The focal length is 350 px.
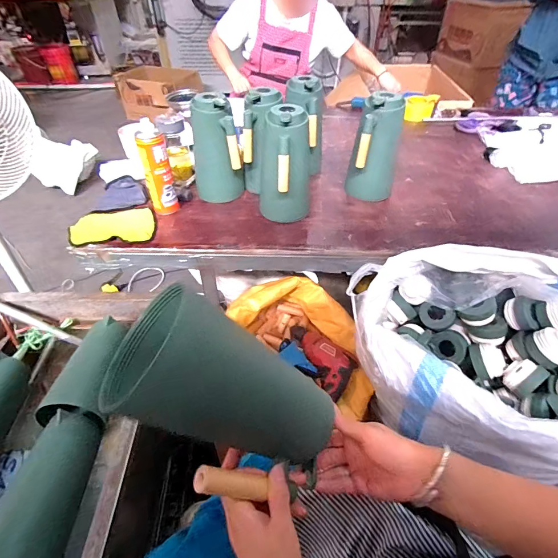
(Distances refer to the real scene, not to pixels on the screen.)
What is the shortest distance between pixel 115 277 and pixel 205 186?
1094 millimetres

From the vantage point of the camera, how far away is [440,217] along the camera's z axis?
2.975 ft

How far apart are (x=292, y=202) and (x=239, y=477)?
2.016 feet

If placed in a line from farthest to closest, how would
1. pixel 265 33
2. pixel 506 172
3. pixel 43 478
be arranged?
1. pixel 265 33
2. pixel 506 172
3. pixel 43 478

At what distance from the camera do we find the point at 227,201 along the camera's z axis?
949 millimetres

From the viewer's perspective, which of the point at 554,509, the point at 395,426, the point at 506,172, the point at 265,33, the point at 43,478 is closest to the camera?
the point at 554,509

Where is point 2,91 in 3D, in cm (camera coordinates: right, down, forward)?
(-61.8, -41.9, 77.2)

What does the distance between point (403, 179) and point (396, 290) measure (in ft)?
1.388

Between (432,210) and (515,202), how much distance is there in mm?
253

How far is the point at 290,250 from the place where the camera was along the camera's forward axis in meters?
0.822

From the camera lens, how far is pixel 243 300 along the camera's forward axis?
945 mm

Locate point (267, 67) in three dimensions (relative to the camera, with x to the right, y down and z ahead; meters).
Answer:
(-0.052, -0.989, 1.617)

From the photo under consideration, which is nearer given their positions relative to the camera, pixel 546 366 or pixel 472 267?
pixel 546 366

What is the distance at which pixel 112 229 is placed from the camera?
2.725 feet

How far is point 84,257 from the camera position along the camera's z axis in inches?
31.97

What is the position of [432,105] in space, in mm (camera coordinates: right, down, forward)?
(624, -706, 1408)

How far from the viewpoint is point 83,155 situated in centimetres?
222.5

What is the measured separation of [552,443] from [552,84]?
1.902 metres

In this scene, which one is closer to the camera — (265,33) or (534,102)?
(265,33)

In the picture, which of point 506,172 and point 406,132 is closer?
point 506,172

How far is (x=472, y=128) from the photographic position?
4.179 ft

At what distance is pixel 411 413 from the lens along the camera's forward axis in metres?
0.692

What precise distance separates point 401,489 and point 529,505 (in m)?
0.116
